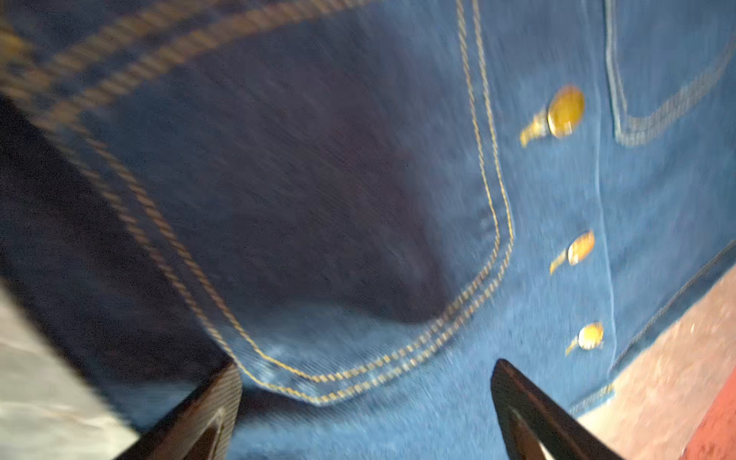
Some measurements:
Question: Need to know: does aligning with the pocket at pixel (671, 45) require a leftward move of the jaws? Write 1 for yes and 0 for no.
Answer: 0

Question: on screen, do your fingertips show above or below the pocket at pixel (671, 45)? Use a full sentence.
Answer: In the frame, the fingertips are below the pocket at pixel (671, 45).

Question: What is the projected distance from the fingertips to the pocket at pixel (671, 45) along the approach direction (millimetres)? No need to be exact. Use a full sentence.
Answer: The remaining forward travel before the fingers are even with the pocket at pixel (671, 45) is 82 mm.

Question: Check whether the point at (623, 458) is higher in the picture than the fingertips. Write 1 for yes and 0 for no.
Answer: 0.

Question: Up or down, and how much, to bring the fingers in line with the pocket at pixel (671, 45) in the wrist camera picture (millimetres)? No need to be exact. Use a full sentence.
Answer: On the wrist cam picture, the pocket at pixel (671, 45) is away from where the fingers aim, vertically, by 105 mm up.

